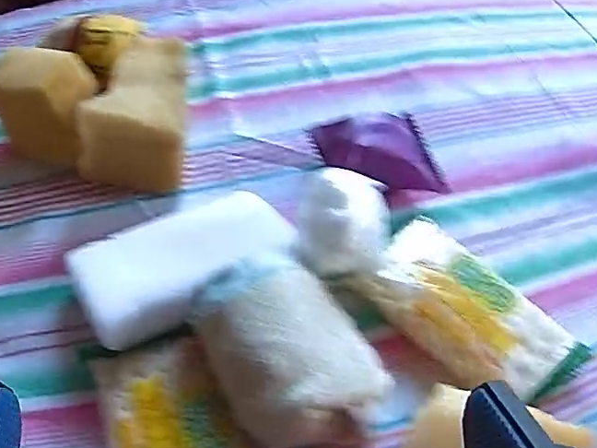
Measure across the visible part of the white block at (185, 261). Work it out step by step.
Real size: about 9.7 cm
Endpoints: (83, 307), (283, 218)
Apparent size = sqrt((283 - 83)^2 + (307 - 218)^2) = 219 px
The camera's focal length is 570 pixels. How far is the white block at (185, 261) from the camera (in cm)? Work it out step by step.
Depth = focal length * real size / apparent size = 570 * 9.7 / 219 = 25.2 cm
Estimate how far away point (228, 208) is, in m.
0.27
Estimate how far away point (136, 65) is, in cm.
29.8
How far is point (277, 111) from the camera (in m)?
0.34
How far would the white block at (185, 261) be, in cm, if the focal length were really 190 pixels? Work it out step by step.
Depth = focal length * real size / apparent size = 190 * 9.7 / 219 = 8.4 cm
